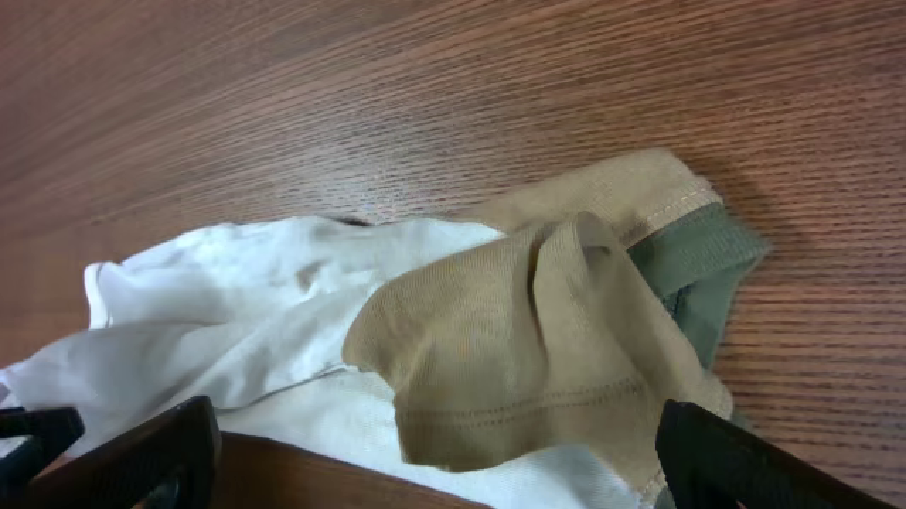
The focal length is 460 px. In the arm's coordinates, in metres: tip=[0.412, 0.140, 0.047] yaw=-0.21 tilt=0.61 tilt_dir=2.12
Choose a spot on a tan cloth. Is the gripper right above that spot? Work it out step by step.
Tan cloth: pixel (524, 344)
Spot straight below the gripper: (504, 378)
Offset right in the image ~ 0.005 m
Offset up in the image ~ 0.009 m
Image right, in the arm's axes = (cos(yaw), sin(yaw)) = (cos(-0.21), sin(-0.21)) = (0.978, -0.208)
Image up, in the arm's axes = (-sin(yaw), cos(yaw)) = (0.208, 0.978)
Move = offset right * image right + offset up * image up = 0.005 * (0.978, -0.208) + 0.009 * (0.208, 0.978) = (0.007, 0.008) m
Target = tip + move = (0.412, 0.140) + (0.007, 0.008) = (0.419, 0.148) m
Distance to move = sqrt(0.007**2 + 0.008**2) = 0.011 m
Lined up (within 0.02 m)? 0.011 < 0.02, so yes
